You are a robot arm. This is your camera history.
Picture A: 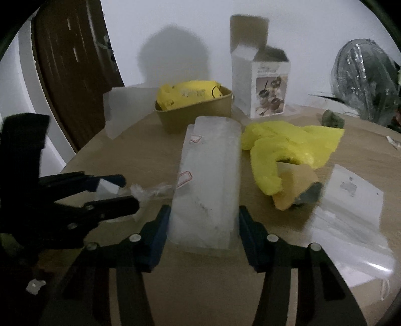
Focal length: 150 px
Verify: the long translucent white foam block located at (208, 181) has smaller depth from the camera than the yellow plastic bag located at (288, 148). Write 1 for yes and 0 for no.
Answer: 1
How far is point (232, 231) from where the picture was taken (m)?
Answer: 0.099 m
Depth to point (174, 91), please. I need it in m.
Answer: 0.289 m
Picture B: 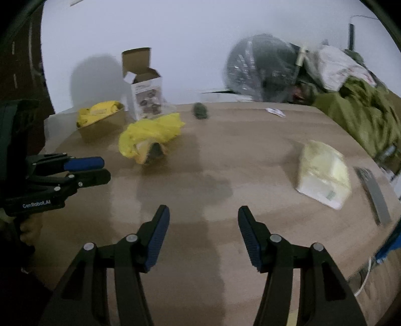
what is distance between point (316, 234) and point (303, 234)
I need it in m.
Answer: 0.024 m
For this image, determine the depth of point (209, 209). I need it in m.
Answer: 0.212 m
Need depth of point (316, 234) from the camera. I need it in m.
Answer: 0.162 m
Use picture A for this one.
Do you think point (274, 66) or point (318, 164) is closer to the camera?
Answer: point (318, 164)
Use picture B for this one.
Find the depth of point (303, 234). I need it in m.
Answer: 0.166 m
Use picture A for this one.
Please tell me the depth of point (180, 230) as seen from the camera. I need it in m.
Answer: 0.102 m
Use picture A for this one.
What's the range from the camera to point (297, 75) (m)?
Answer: 0.445 m
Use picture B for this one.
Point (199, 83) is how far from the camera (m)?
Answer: 0.699 m
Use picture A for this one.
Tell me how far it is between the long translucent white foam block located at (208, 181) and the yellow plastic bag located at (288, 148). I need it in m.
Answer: 0.104 m
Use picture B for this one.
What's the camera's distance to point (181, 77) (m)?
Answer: 0.649 m
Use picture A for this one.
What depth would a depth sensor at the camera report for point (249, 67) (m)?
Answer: 0.215 m
